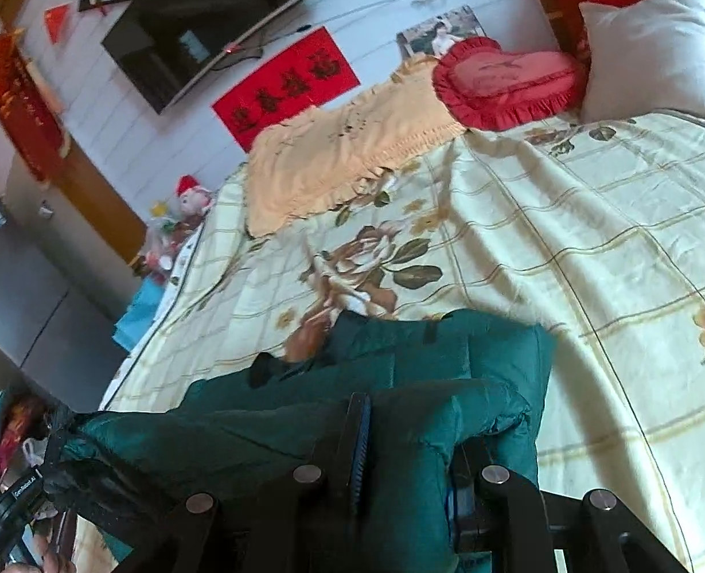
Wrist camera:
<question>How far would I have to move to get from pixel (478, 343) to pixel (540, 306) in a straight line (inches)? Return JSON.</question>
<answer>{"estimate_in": 3.5}</answer>
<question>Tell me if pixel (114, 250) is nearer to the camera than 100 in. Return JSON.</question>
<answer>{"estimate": true}</answer>
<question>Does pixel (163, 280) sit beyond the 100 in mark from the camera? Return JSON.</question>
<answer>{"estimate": false}</answer>
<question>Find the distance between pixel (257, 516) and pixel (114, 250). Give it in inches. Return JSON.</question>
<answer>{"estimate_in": 78.2}</answer>
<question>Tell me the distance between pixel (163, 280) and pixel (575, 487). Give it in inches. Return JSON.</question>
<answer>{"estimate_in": 51.2}</answer>
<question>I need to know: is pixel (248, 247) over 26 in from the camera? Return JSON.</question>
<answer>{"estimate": true}</answer>
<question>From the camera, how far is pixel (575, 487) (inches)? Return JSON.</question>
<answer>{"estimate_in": 6.5}</answer>
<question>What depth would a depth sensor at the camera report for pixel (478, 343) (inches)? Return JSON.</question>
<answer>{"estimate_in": 8.8}</answer>
